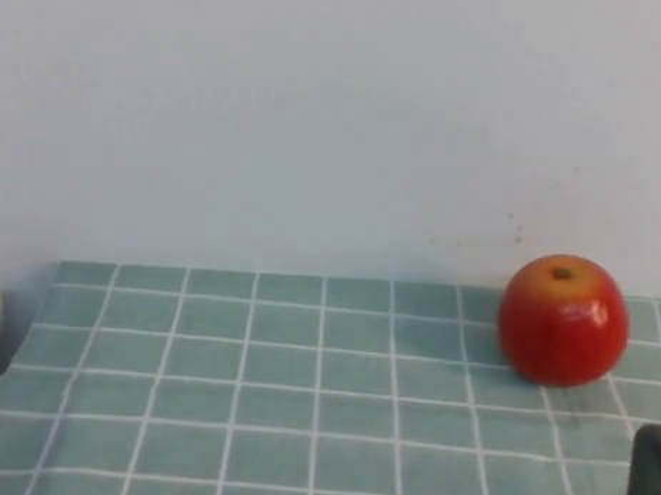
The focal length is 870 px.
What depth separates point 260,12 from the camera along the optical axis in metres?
0.51

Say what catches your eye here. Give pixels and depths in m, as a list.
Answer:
- red apple (563,320): 0.500 m

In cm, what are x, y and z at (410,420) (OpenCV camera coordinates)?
(4.6, 10.0, 49.7)

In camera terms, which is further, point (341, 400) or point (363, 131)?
point (363, 131)

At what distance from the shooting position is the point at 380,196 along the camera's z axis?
57.6cm

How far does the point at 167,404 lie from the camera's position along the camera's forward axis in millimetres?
493

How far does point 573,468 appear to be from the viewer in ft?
1.55

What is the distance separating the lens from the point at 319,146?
1.827 feet

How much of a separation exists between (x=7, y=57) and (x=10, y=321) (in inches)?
7.53

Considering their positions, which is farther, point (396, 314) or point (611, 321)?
point (396, 314)

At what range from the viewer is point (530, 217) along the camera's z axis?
1.920ft

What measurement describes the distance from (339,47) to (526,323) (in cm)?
19.9

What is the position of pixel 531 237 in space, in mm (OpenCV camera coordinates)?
(139, -7, 594)

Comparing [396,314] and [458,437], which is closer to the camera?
[458,437]

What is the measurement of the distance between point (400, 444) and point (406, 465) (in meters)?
0.02

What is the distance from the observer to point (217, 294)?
1.911ft

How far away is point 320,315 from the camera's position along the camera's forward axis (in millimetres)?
572

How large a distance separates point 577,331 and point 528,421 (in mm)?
60
